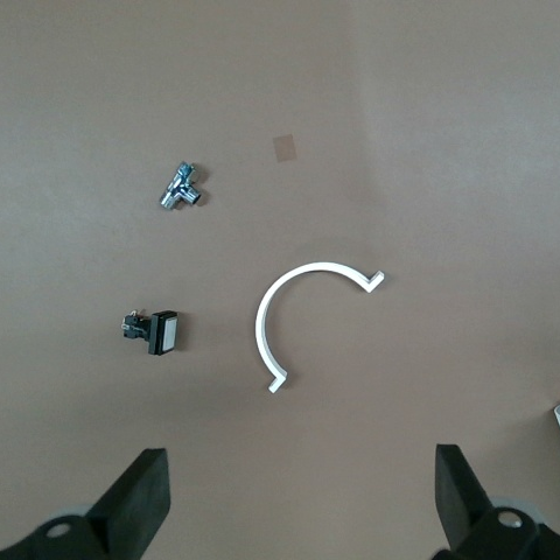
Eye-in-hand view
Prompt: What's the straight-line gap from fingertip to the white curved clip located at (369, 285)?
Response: 38.2 cm

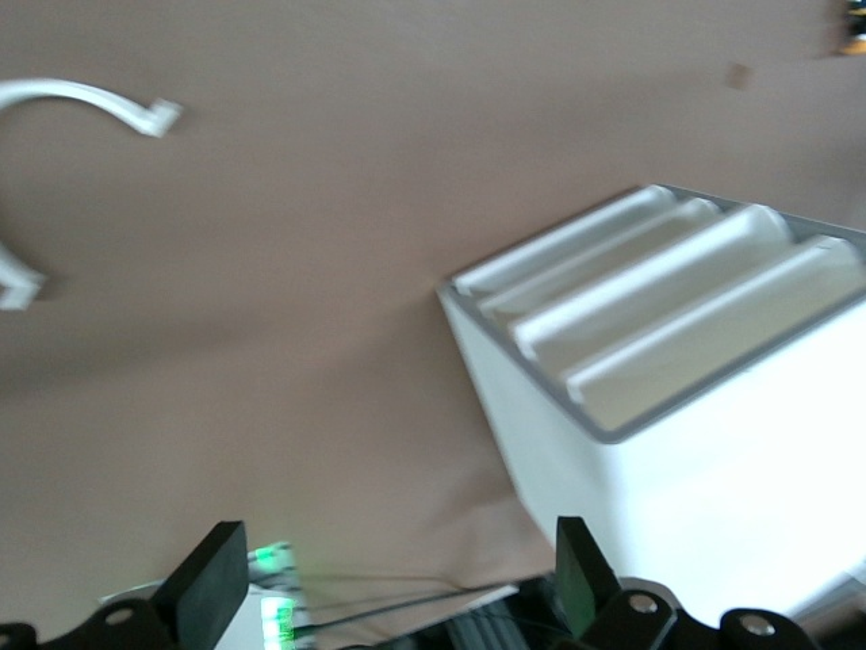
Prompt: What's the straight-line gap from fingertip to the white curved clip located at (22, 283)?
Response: 39.1 cm

